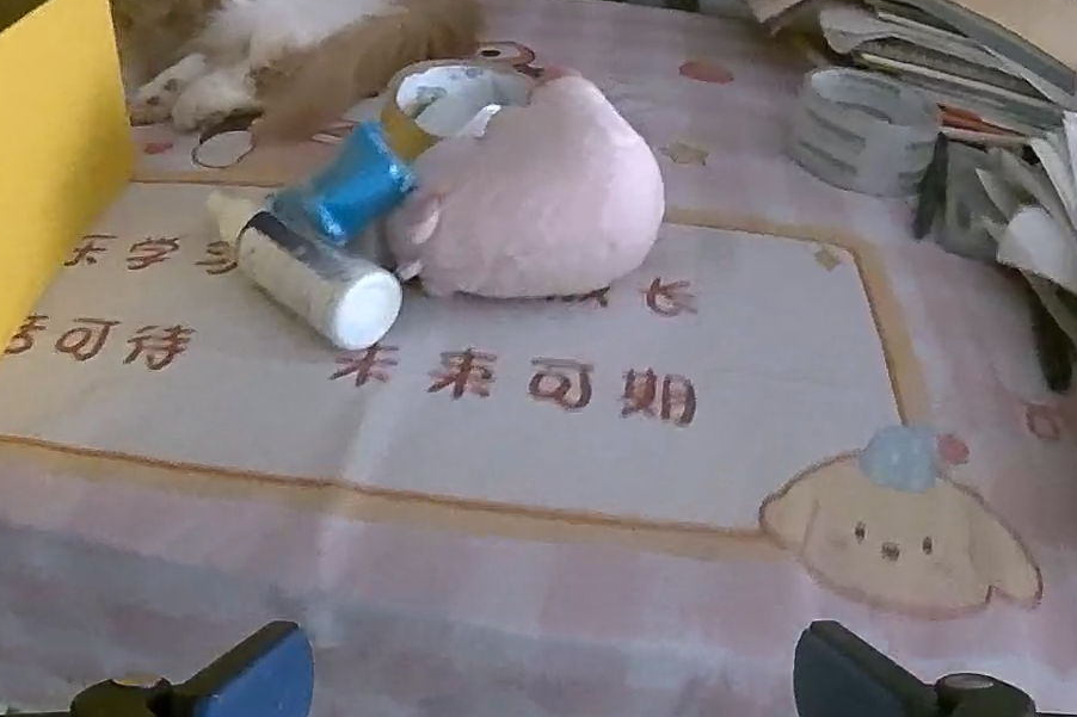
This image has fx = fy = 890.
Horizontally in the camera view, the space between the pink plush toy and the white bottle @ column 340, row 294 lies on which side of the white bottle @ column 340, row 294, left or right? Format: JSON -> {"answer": "right"}
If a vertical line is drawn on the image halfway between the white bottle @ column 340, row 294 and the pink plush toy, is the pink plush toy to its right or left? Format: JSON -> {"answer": "right"}
